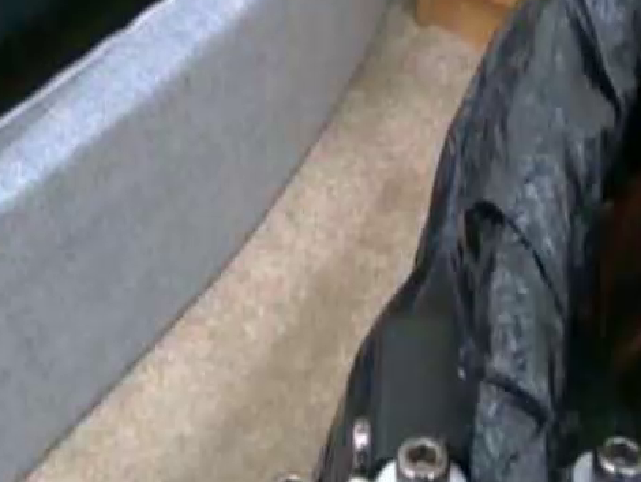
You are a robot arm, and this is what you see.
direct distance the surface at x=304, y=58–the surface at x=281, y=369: 22.0 cm.
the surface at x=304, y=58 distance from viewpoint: 63.4 cm.
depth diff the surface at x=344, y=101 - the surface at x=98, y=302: 22.9 cm.
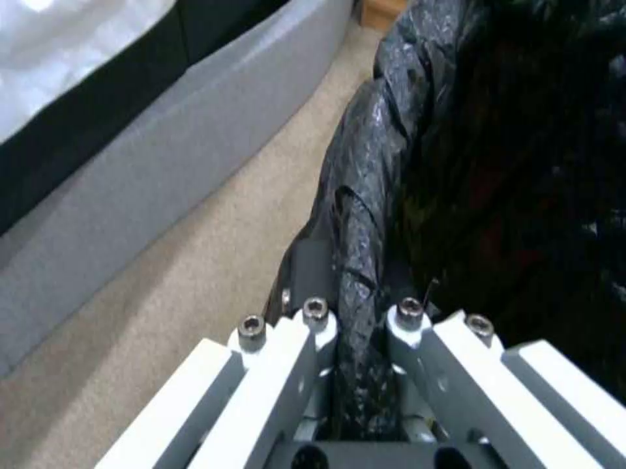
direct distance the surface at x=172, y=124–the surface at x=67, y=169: 15.7 cm.
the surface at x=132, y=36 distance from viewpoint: 35.0 cm.
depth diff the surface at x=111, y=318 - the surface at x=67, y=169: 11.8 cm.
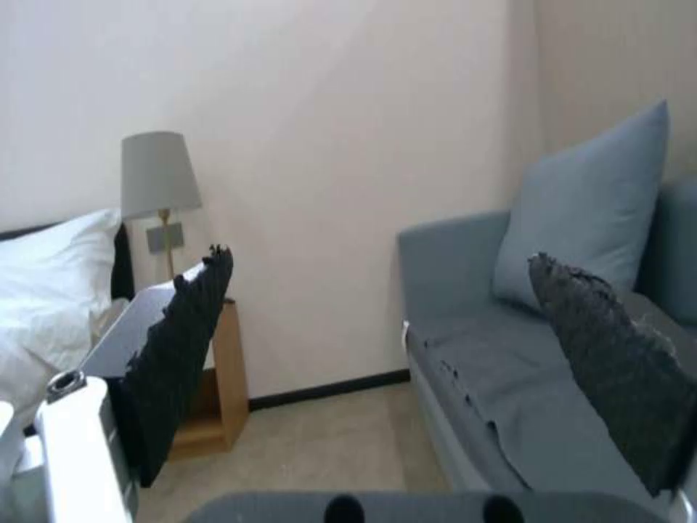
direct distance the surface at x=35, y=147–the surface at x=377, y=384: 192.2 cm.
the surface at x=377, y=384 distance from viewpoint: 180.4 cm.
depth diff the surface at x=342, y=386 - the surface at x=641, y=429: 172.2 cm.
